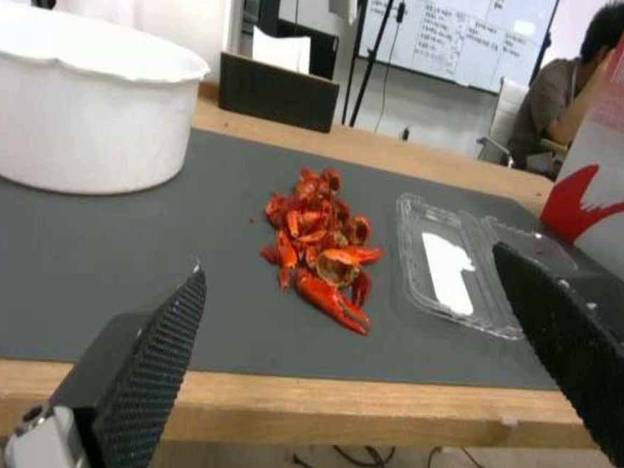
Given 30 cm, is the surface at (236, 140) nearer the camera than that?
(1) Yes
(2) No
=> (2)
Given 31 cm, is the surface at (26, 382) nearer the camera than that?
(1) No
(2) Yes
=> (2)
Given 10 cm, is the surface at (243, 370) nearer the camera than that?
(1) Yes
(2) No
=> (2)
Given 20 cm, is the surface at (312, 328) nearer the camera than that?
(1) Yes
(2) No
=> (2)
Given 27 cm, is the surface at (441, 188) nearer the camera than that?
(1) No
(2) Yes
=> (1)
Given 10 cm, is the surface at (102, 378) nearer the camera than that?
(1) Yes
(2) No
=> (1)
